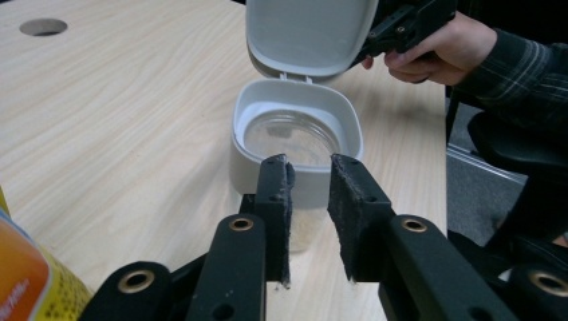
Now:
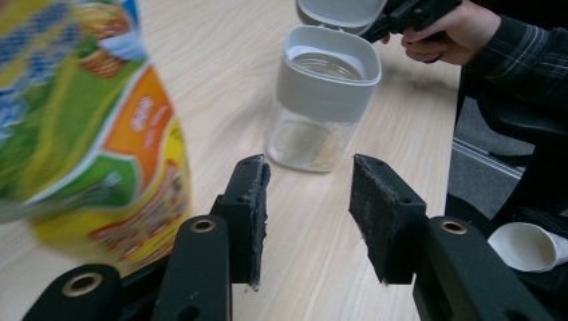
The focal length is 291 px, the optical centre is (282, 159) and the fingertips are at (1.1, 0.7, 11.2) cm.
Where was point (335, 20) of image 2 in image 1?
[300, 67]
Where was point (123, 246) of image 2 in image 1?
out of view
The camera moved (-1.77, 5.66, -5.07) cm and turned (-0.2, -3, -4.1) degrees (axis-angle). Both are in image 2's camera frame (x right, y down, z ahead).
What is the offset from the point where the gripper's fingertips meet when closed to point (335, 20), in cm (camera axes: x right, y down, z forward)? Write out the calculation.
In image 1: (300, 67)
Lens distortion: small
Corrected for the turn = (300, 67) rotated by (0.2, 3, 4.1) degrees = (322, 67)
Disparity in y = 67 - 20 = 47 px
Pixels from centre = 67 - 159 = -92 px
Depth = (focal length × move down - pixels from centre × move ahead) / disparity = (291 × 5.66 - (-92) × (-5.07)) / 47 = (1647.06 - 466.44) / 47 = 1180.62 / 47 = 25.1 cm
Right of the camera = (x - centre x) × depth / focal length = (335 - 282) × 25.1 / 291 = 4.6 cm
Down from the camera = (y - centre y) × depth / focal length = (20 - 159) × 25.1 / 291 = -12.0 cm
From the fingertips = (right, down, depth) - fingertips = (4.6, -12.0, 25.1) - (1.1, 0.7, 11.2) = (3.5, -12.7, 13.9) cm
Is that point where the fingertips would close? no
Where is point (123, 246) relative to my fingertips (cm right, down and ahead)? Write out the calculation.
In image 1: out of view, so can't triangulate
Depth ≈ 13.0 cm
Right of the camera = (x - centre x) × depth / focal length = (123 - 282) × 13.0 / 291 = -7.1 cm
Down from the camera = (y - centre y) × depth / focal length = (246 - 159) × 13.0 / 291 = 3.9 cm
From the fingertips = (right, down, depth) - fingertips = (-7.1, 3.9, 13.0) - (1.1, 0.7, 11.2) = (-8.2, 3.2, 1.8) cm
Is that point where the fingertips would close? no
